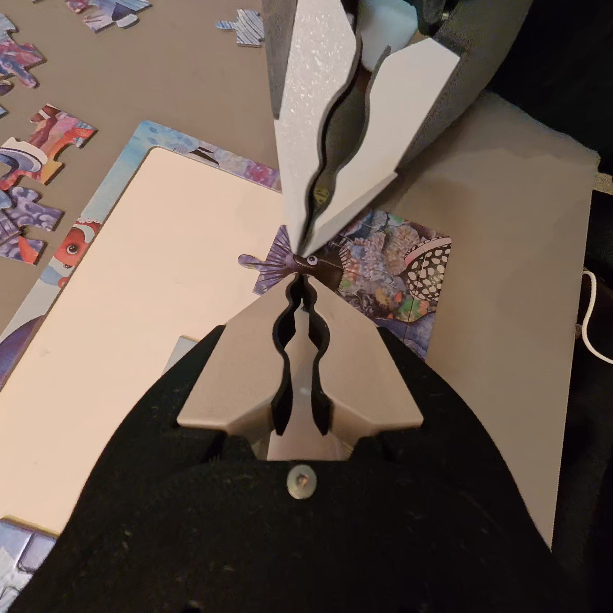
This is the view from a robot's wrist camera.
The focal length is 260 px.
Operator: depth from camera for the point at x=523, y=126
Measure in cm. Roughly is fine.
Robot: ~20 cm
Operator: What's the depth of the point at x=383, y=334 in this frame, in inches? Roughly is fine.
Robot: ~4 in
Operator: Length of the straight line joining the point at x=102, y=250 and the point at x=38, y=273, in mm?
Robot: ~34 mm
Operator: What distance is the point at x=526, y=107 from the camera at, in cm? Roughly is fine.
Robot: ~21 cm
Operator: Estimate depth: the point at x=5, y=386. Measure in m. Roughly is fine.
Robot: ~0.13 m
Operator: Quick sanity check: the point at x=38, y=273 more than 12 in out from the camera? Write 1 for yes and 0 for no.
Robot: 0
